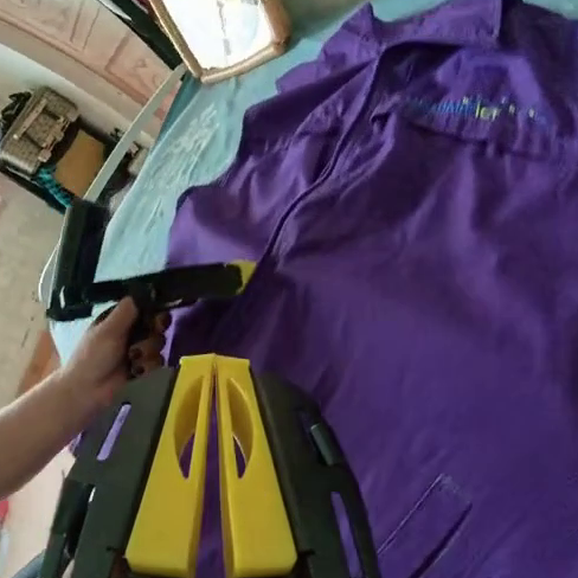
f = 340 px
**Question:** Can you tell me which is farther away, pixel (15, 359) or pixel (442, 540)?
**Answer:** Pixel (15, 359)

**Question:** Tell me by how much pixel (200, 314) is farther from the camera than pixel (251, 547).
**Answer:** About 0.33m

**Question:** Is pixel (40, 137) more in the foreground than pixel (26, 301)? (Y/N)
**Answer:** Y

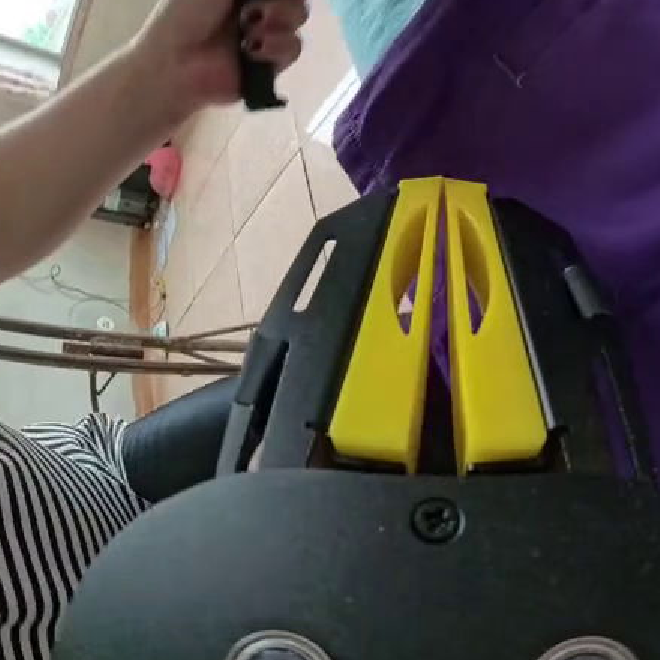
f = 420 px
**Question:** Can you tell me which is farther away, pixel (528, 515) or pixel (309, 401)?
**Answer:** Pixel (309, 401)

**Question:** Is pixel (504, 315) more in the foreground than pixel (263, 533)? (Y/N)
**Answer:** N

